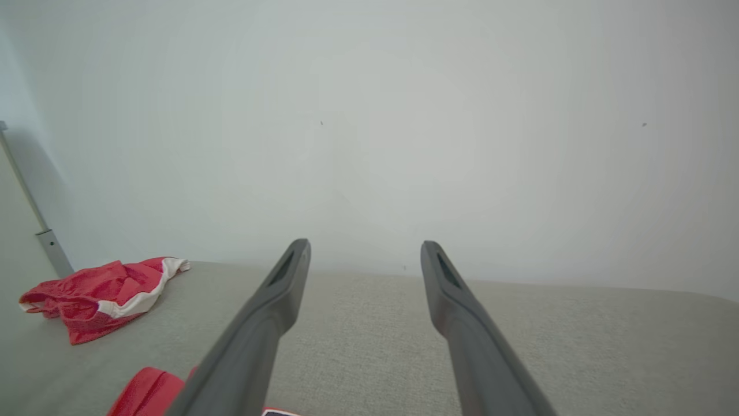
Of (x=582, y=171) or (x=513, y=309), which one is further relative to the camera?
(x=582, y=171)

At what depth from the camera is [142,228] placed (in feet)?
2.98

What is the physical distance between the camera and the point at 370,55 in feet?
1.72

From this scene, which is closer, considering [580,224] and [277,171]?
[580,224]

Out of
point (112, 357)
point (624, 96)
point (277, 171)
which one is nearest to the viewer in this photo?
point (112, 357)

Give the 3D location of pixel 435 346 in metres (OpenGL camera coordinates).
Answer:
(0.073, -0.122, -0.294)

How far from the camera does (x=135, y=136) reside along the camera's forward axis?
77.1 cm

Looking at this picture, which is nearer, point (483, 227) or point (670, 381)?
point (670, 381)

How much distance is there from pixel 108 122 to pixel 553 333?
1.13m

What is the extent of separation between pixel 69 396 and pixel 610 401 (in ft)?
1.71

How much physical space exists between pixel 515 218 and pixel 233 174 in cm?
65.7

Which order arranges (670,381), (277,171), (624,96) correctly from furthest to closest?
(277,171) > (624,96) > (670,381)

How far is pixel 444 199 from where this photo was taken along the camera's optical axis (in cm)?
57.1

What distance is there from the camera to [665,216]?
1.512 ft

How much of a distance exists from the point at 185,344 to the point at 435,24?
0.61 metres

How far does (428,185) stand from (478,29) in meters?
0.28

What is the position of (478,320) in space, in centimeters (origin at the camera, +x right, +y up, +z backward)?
(3.0, -2.4, -7.3)

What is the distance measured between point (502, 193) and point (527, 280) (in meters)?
0.19

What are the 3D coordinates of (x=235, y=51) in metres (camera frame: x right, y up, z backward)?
(-0.278, 0.383, -0.598)

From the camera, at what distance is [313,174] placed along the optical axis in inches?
25.34

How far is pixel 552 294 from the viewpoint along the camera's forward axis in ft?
1.22

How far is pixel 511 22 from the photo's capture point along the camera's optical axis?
0.44 m

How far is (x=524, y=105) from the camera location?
1.552ft
